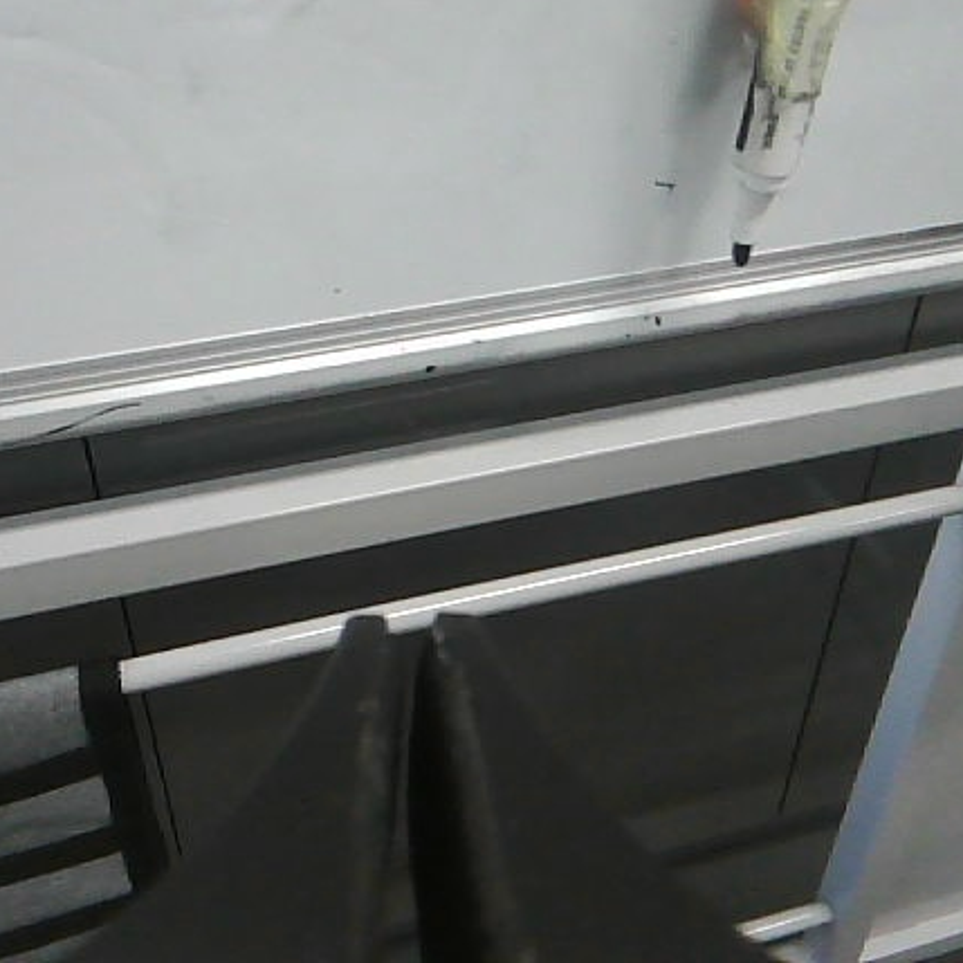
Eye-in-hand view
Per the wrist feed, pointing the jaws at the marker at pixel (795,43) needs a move up.
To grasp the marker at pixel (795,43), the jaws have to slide right.
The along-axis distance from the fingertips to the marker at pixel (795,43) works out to 15.0 centimetres.
